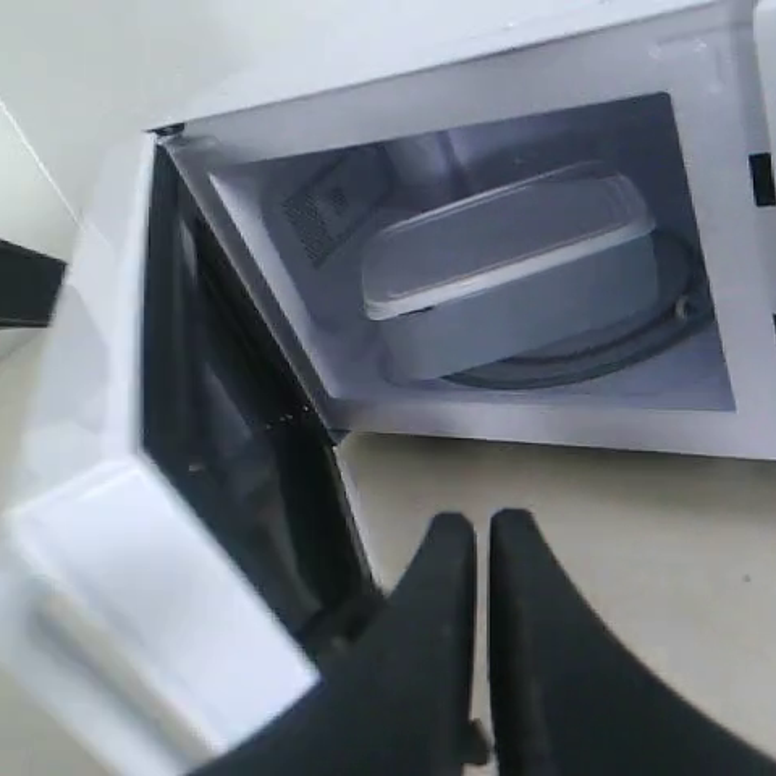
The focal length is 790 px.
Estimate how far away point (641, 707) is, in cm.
6.9
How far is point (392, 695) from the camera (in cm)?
7.0
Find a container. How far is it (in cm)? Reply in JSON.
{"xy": [535, 262], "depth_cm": 45.6}
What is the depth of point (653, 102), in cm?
32.9
